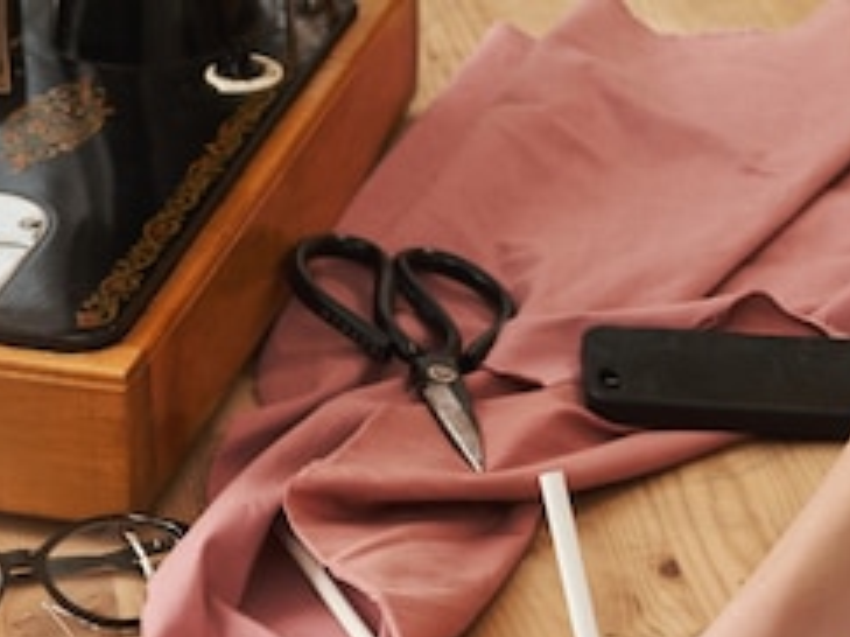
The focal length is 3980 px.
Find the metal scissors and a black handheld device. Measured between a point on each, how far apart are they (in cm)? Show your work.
Metal scissors: pixel (421, 309), depth ≈ 168.5 cm
Black handheld device: pixel (729, 379), depth ≈ 164.0 cm
Gap in the image plane ≈ 13.1 cm
Depth gap = 168.5 − 164.0 = 4.5 cm
Straight-line distance = √(gap in the image plane² + depth gap²) = √(13.1² + 4.5²) = 13.9 cm
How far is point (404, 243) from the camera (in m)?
1.735
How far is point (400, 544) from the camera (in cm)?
154.9
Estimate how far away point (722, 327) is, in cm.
169.4
